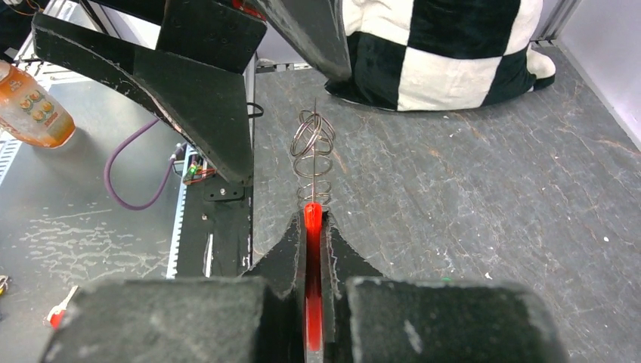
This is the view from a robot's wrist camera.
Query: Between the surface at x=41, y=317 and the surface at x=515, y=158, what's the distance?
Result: 803 millimeters
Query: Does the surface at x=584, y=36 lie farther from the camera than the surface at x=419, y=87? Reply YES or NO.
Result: YES
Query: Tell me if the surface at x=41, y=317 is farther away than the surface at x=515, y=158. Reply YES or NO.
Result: NO
